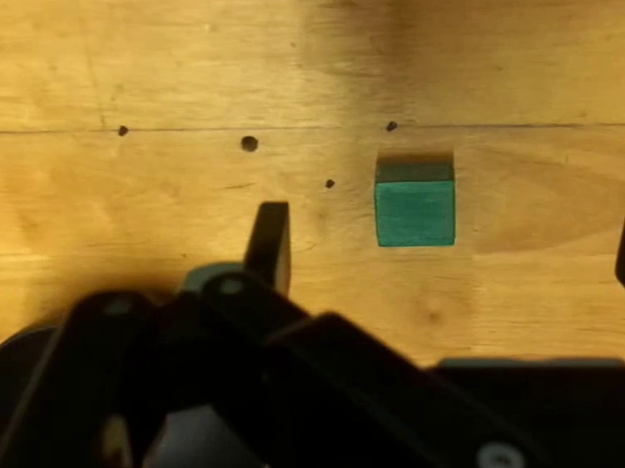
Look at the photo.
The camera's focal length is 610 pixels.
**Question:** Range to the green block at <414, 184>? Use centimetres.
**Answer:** about 32.3cm

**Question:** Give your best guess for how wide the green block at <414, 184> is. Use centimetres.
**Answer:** about 4.2cm

